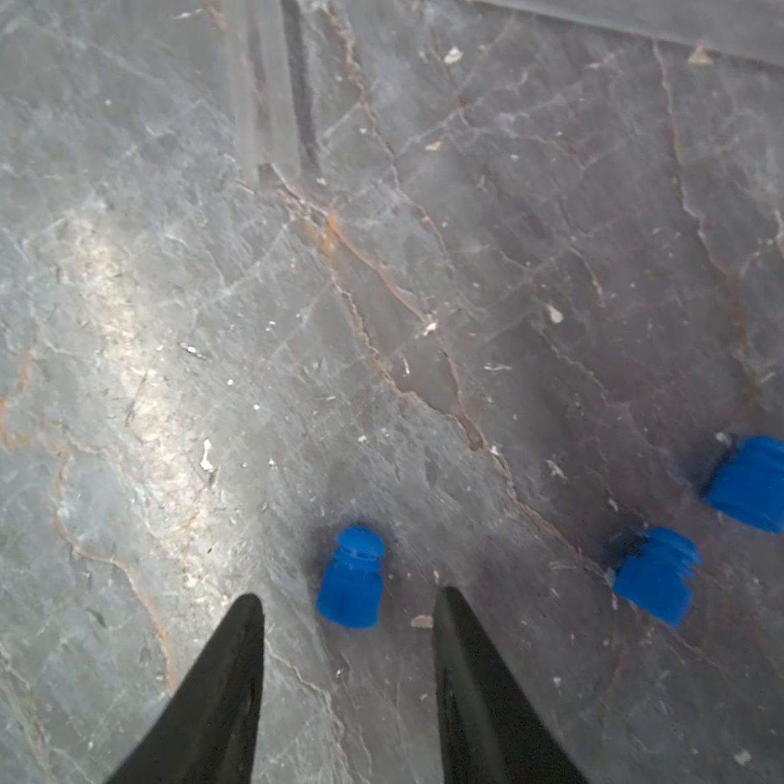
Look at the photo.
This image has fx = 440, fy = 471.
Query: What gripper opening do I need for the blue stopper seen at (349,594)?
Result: 1.6 cm.
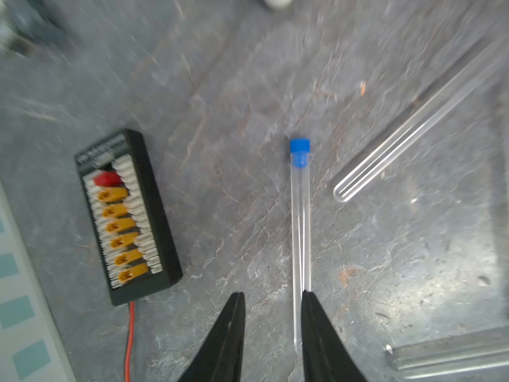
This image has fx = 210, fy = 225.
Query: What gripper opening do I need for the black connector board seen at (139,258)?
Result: 6.8 cm.
